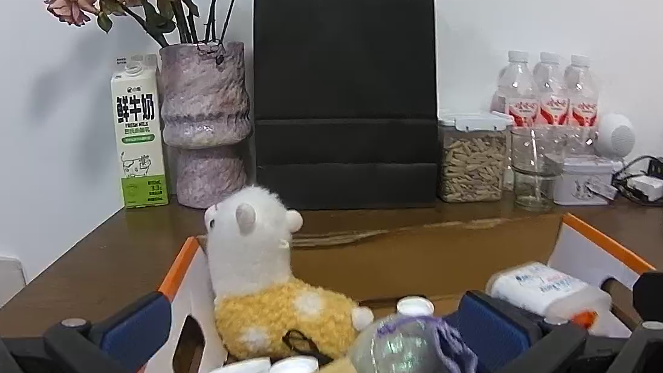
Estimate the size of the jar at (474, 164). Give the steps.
Actual size ≈ 12.9 cm
Endpoints: (474, 113), (475, 201)
Apparent size = sqrt((475 - 474)^2 + (201 - 113)^2) = 88 px
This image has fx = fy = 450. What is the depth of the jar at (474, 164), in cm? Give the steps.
Distance from the camera = focal length * actual size / apparent size = 450 * 12.9 / 88 = 66.0 cm
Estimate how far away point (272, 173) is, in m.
0.636
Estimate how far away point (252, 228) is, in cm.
27.6
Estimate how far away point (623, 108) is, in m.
0.690
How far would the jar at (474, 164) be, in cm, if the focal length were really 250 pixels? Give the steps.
Distance from the camera = focal length * actual size / apparent size = 250 * 12.9 / 88 = 36.6 cm
